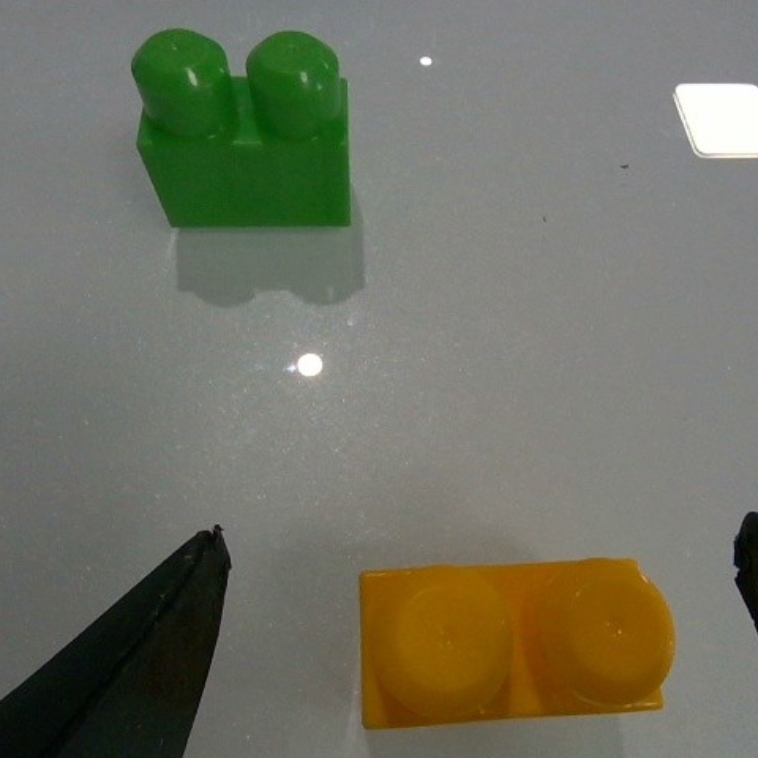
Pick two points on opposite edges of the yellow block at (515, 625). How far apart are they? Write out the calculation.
True span ≈ 2.9 cm
Endpoints: (511, 565), (521, 715)
Apparent span = √((521 - 511)² + (715 - 565)²) = 150 px
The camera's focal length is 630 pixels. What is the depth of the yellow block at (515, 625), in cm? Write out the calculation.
Depth = focal length × true span / apparent span = 630 × 2.9 / 150 = 12.2 cm
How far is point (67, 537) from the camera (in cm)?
17.8
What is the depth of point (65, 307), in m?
0.209
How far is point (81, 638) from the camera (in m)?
0.075
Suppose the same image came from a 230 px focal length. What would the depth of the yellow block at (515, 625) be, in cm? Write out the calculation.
Depth = focal length × true span / apparent span = 230 × 2.9 / 150 = 4.4 cm
